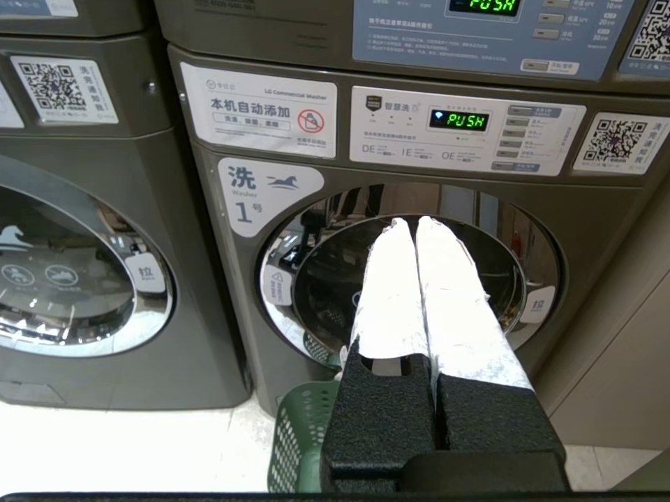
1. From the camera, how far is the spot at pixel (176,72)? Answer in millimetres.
570
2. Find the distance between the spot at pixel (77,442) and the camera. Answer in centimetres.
120.6
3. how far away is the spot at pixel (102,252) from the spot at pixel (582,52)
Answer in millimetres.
788
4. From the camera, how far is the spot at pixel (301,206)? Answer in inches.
26.4
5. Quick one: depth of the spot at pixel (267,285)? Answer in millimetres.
814
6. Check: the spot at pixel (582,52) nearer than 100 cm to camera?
Yes.
